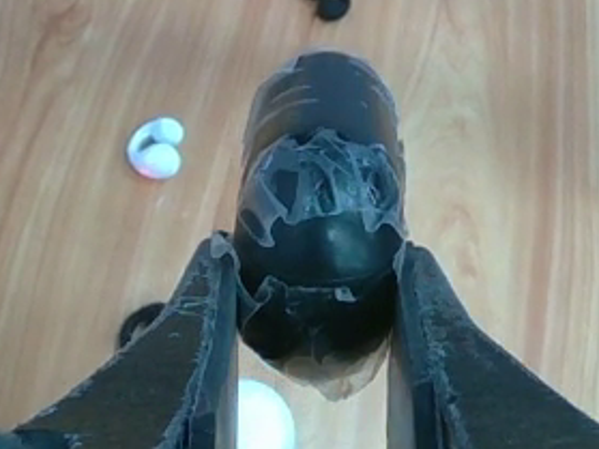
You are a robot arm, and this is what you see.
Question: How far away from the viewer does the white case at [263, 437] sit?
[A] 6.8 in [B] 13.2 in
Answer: [B]

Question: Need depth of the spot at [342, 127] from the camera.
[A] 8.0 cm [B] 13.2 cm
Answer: [B]

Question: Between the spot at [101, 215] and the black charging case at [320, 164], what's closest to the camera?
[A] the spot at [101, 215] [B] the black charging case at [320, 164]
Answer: [B]

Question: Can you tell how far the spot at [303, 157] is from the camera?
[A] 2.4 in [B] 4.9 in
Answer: [B]

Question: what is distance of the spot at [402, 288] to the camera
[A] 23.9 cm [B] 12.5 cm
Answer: [B]

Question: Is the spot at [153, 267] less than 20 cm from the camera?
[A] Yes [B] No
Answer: [B]

